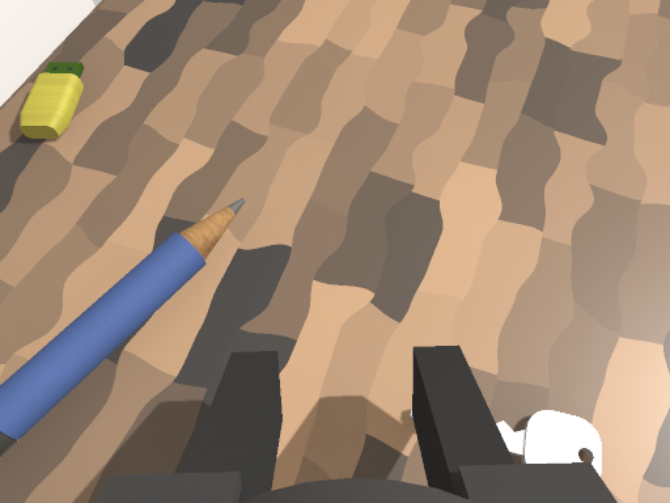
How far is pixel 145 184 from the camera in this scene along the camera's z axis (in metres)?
0.195

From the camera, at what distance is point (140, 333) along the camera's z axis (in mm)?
166

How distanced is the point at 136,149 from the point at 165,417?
10.4 cm

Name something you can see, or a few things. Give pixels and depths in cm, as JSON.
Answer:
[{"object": "plug", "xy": [52, 101], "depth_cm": 20.5}, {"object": "key", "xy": [552, 439], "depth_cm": 14.3}, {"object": "marker", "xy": [105, 325], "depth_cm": 15.3}]

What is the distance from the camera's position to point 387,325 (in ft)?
0.540

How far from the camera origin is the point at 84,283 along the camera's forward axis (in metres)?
0.175

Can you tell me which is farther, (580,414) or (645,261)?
(645,261)

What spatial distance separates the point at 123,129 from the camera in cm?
20.9

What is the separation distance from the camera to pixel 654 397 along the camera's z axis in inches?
5.96

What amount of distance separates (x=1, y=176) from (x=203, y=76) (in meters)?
0.087

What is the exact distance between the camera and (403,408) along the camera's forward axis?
15.2 cm

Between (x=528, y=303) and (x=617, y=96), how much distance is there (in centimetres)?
10.3

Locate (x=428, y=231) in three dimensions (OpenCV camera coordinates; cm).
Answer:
(3.2, -0.7, 18.1)

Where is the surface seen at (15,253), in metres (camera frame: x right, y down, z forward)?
(-0.110, 0.001, 0.182)

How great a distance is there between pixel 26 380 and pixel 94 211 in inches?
2.64

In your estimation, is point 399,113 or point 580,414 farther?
point 399,113

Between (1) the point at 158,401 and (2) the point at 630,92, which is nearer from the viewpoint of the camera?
(1) the point at 158,401

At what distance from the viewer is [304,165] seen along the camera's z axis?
0.197 meters
